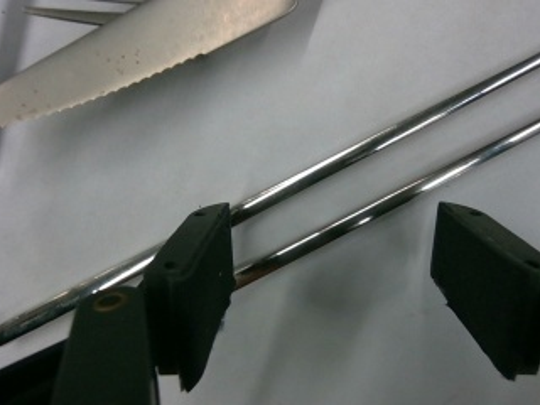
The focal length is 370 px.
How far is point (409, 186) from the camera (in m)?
0.114
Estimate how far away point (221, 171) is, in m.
0.114
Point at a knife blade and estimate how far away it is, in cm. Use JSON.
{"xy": [183, 29], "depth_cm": 9.2}
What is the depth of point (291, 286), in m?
0.117
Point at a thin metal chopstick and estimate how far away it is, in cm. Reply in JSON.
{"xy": [41, 314], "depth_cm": 11.8}
